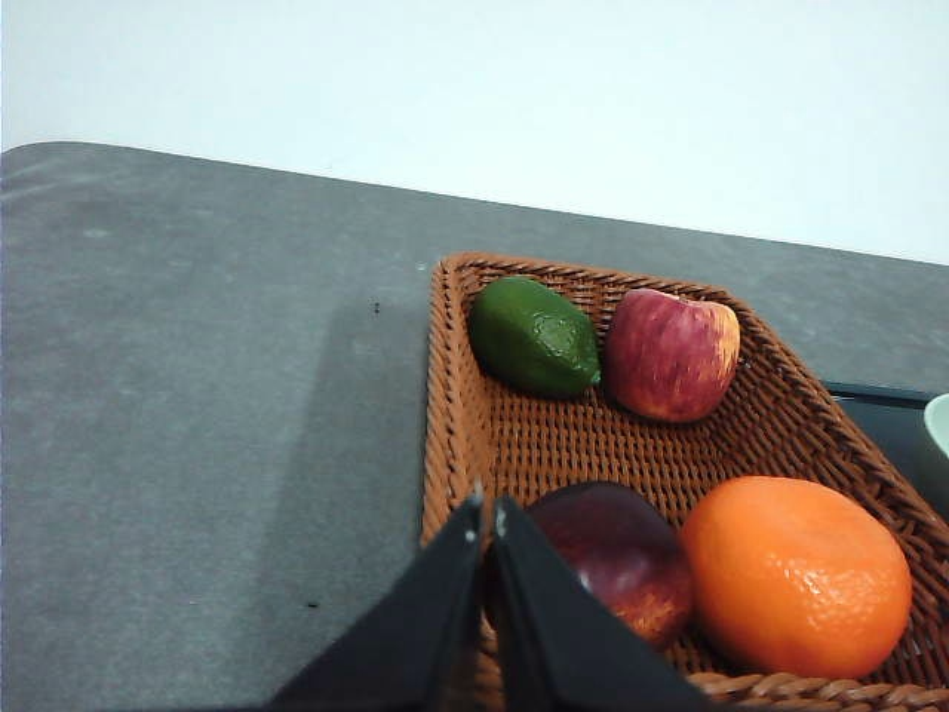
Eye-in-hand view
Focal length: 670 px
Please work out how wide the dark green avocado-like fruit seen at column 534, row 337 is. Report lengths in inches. 2.3 inches
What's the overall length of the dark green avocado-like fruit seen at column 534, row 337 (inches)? 3.3 inches
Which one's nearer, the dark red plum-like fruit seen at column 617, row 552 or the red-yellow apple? The dark red plum-like fruit
